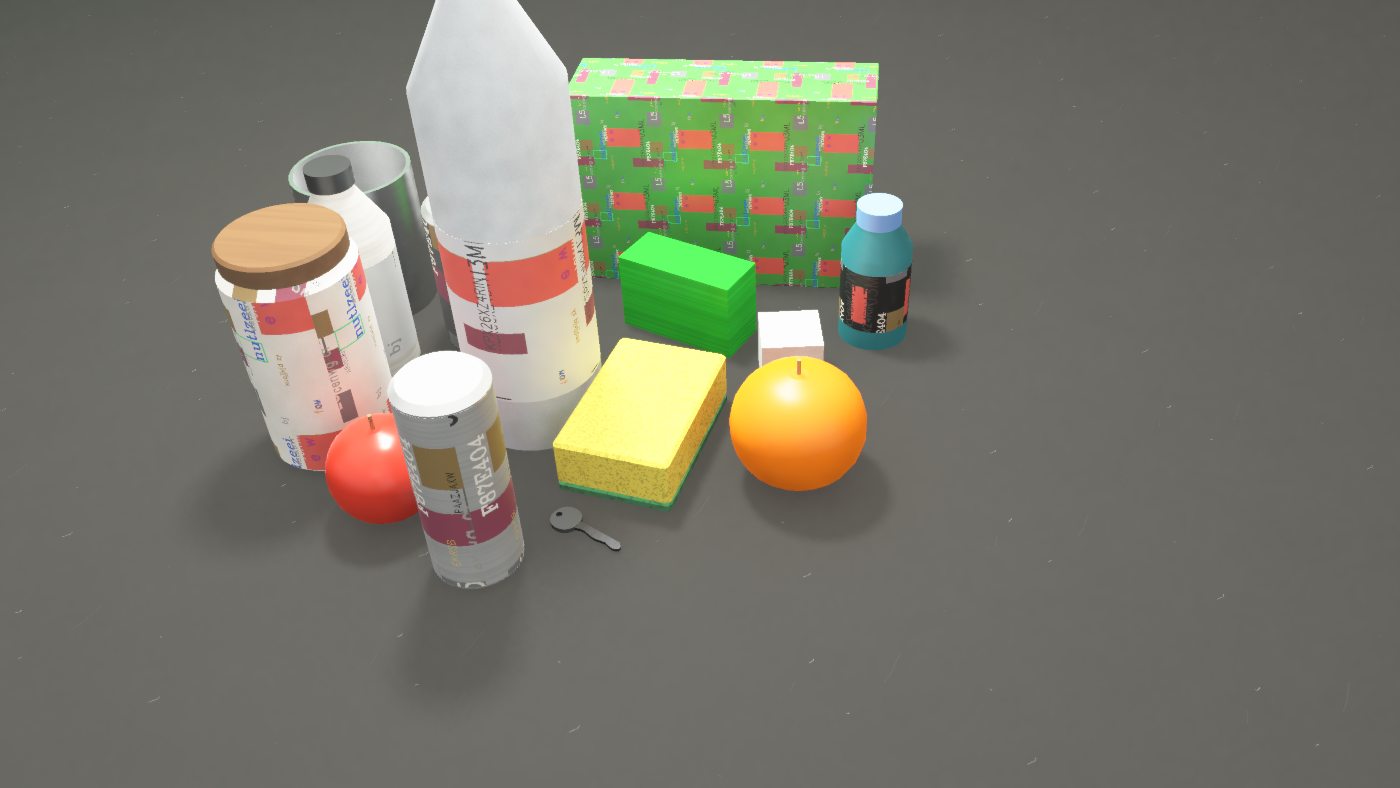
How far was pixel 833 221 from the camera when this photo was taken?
84.9 cm

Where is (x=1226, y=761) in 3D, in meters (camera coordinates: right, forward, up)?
(0.251, 0.558, -0.175)

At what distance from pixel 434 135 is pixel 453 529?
8.30 inches

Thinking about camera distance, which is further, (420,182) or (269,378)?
(420,182)

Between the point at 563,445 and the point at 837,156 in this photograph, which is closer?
the point at 563,445

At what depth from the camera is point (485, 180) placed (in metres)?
0.632

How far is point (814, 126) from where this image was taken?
2.638ft

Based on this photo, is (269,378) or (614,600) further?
(269,378)

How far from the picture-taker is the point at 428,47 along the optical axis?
613 millimetres

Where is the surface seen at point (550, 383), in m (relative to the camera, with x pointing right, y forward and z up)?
(-0.092, 0.724, 0.006)

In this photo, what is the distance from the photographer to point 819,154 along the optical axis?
0.817m

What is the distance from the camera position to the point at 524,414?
73.5 centimetres

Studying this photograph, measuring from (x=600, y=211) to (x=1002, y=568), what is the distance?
0.399 m

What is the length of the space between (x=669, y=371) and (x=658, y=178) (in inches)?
6.73

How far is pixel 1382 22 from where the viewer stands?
1.232m

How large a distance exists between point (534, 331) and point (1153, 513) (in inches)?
14.97

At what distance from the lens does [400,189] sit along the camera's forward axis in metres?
0.826
